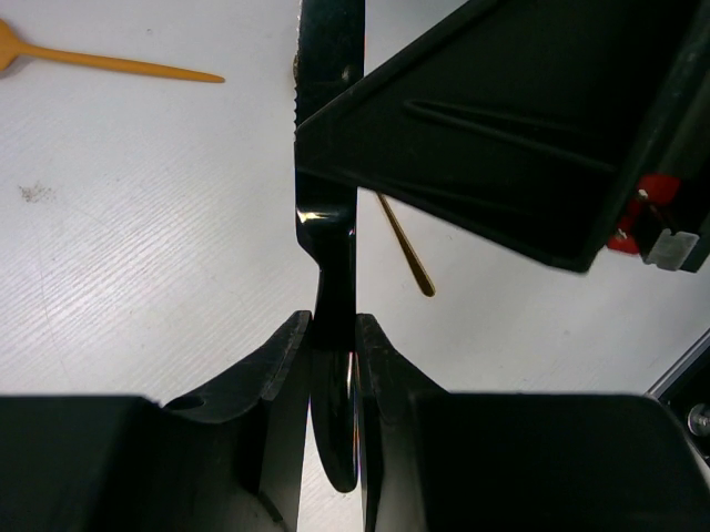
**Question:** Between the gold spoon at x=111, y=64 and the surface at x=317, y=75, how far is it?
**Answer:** 25.8 cm

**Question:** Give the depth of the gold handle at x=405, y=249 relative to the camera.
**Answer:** 33.8 cm

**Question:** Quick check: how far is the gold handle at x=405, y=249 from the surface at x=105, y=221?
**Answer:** 21.9 cm

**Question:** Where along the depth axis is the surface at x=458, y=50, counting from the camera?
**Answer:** 9.0 cm

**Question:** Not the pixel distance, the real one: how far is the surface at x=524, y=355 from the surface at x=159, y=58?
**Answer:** 36.1 cm

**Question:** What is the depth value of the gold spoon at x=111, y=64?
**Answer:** 29.9 cm

